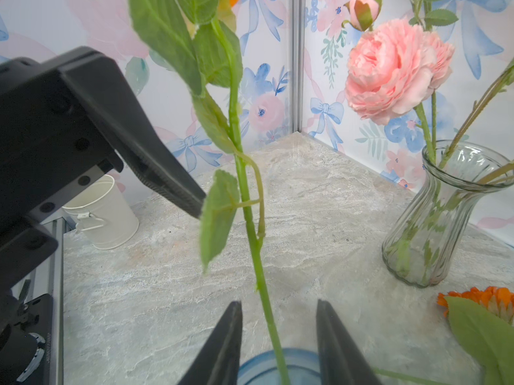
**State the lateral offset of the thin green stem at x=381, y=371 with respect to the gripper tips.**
2.6 cm to the right

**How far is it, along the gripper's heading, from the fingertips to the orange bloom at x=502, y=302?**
14.6 cm

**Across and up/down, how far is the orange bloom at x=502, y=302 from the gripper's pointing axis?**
30.1 cm to the right, 18.1 cm down

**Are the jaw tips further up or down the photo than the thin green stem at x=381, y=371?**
up

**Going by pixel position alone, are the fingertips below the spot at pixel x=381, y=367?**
no

